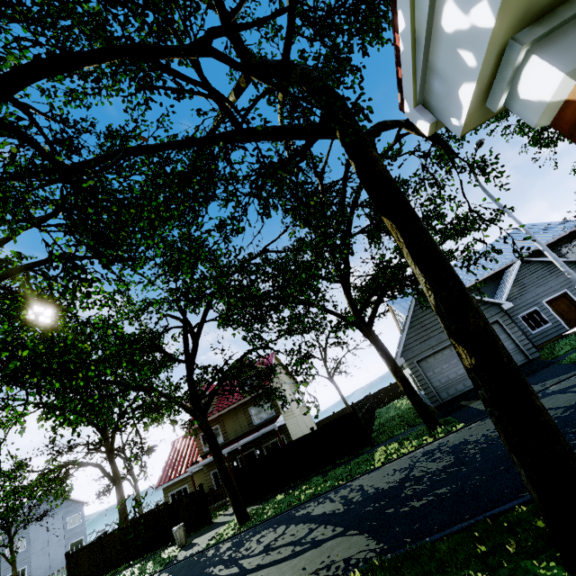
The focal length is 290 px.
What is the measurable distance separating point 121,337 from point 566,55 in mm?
18154

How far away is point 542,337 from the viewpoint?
63.0 feet

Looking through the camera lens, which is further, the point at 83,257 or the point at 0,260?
the point at 83,257

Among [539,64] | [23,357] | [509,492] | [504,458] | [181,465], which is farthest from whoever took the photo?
[181,465]

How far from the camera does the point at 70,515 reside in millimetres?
40125

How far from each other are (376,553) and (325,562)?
1.42 meters

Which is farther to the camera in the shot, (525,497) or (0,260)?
(0,260)

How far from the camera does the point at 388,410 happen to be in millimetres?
25422

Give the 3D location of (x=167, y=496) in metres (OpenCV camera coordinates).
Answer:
(-10.36, 17.97, 24.84)

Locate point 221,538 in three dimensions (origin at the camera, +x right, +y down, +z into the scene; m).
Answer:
(-3.10, 11.73, 13.48)

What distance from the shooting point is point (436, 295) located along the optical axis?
191 inches

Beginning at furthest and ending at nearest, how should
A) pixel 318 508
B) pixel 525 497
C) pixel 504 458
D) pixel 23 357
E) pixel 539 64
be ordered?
pixel 318 508 → pixel 23 357 → pixel 504 458 → pixel 525 497 → pixel 539 64

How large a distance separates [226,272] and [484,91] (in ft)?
32.7

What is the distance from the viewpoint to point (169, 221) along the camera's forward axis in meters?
6.51

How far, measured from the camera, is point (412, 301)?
1736 centimetres

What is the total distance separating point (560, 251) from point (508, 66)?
30623mm

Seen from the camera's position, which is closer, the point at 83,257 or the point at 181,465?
the point at 83,257

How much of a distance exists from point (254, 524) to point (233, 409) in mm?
11869

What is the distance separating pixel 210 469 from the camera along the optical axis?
23484mm

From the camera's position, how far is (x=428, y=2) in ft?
2.63

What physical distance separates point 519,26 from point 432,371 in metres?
18.2

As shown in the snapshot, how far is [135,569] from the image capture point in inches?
620

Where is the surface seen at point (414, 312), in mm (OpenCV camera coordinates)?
(7656, 1499, 17438)
